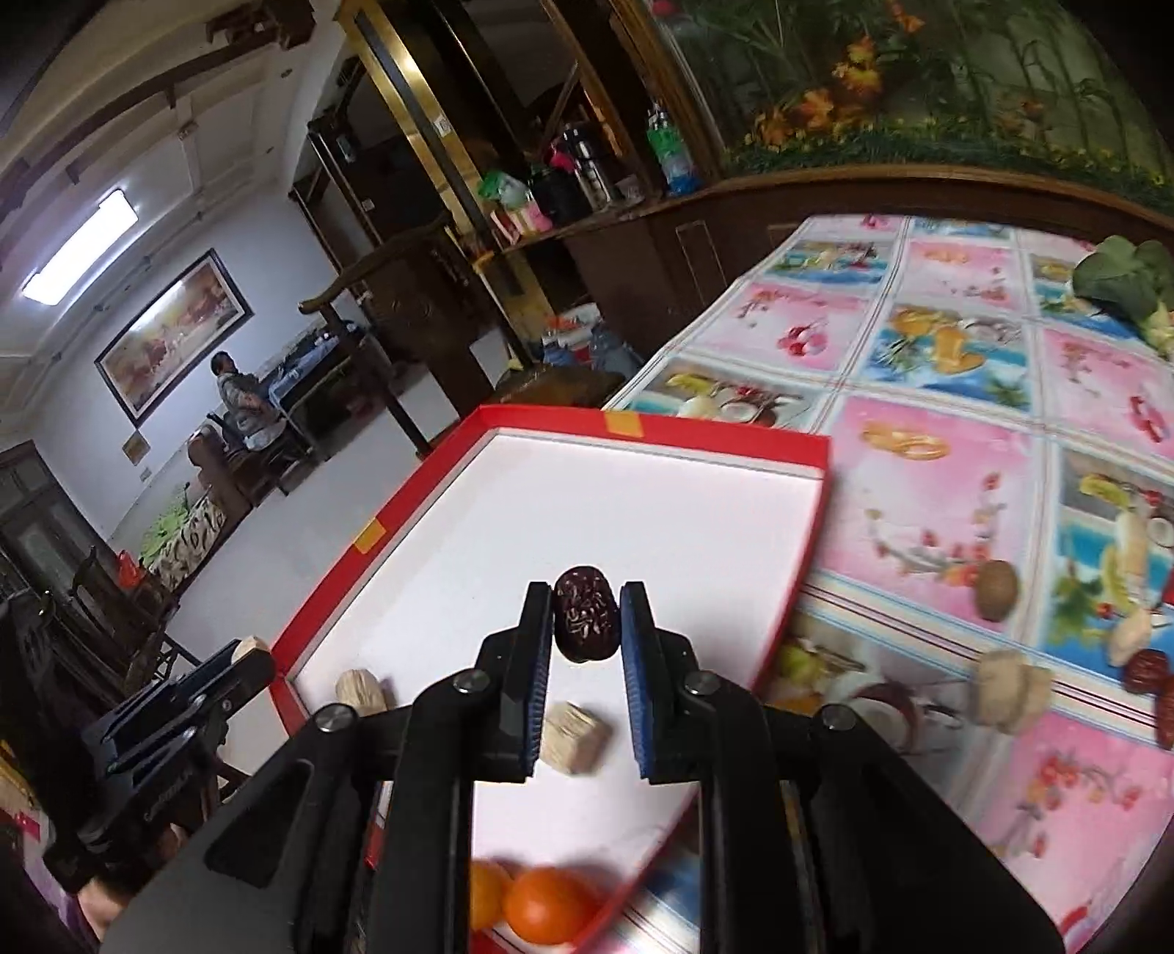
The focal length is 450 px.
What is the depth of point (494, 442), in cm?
34.8
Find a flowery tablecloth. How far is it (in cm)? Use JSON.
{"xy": [953, 442], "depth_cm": 18.2}
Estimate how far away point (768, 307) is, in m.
0.353
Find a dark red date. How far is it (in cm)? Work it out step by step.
Pixel: (583, 613)
Opposite edges: (583, 566), (590, 661)
Size in the image = sqrt((590 - 583)**2 + (661 - 566)**2) = 95 px
Actual size ~ 2.7 cm
Distance from the camera = focal length * actual size / size in the image = 450 * 2.7 / 95 = 12.8 cm
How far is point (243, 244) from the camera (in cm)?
326.0
